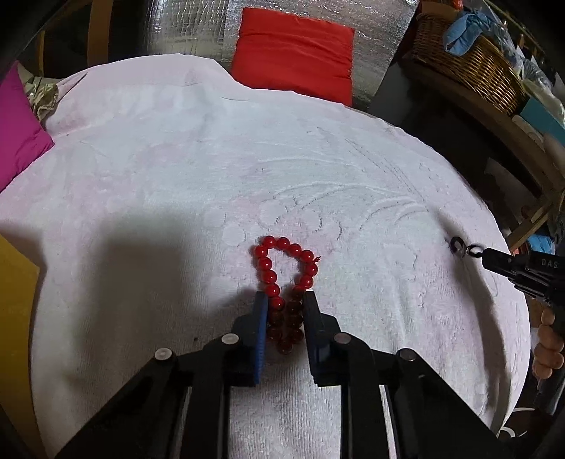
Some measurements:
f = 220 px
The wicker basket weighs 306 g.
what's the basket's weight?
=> 306 g
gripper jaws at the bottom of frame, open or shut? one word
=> Open
For the log: distance between the point @ x=247, y=159 and the spot at x=118, y=261? Tell me briefly.
=> Roughly 5.8 inches in a straight line.
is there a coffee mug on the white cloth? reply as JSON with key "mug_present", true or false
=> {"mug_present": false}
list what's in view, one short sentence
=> A string of beads between black gripper fingers, a pale cloth-covered surface, cushions, a wicker basket, something yellow at the left edge, and a hand by another black device on the right.
Can you tell how far the spot at x=118, y=261 is from the camera? Tell me briefly.
=> About 4.5 inches.
How far is the spot at x=226, y=74 from me, looking through this camera? Tell me briefly.
=> Maybe 14.7 inches.
Would you say the spot at x=251, y=274 is behind the point @ x=247, y=159, depth-wise, from the camera's view? Answer yes or no.
=> no
